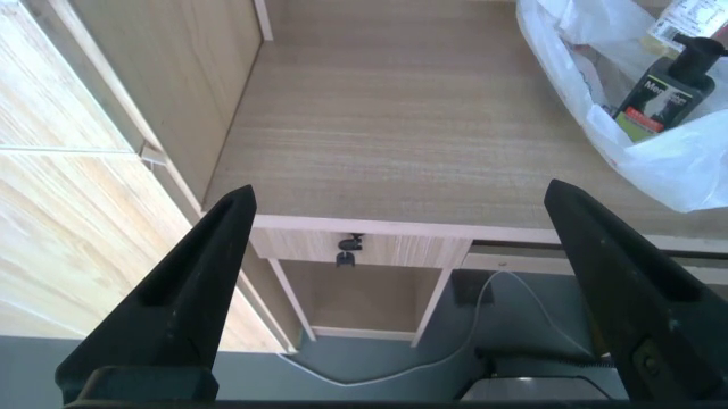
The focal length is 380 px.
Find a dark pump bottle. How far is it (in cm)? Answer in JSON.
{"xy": [673, 86], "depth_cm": 38.5}
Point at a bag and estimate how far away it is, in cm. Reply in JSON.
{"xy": [582, 34], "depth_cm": 49.2}
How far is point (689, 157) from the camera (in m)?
0.331
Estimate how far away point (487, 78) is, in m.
0.525
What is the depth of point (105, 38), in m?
0.255
